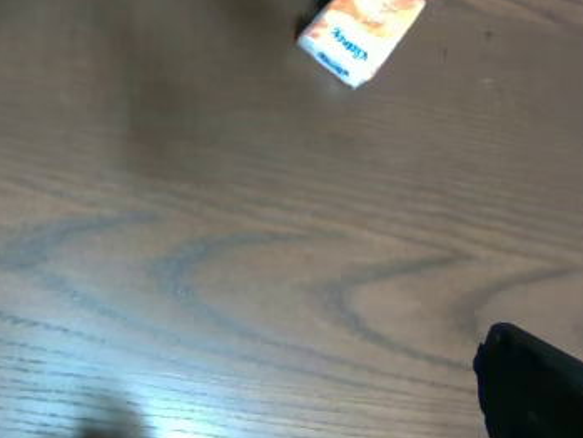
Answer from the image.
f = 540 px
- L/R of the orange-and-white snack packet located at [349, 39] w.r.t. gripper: right
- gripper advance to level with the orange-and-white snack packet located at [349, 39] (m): 0.283
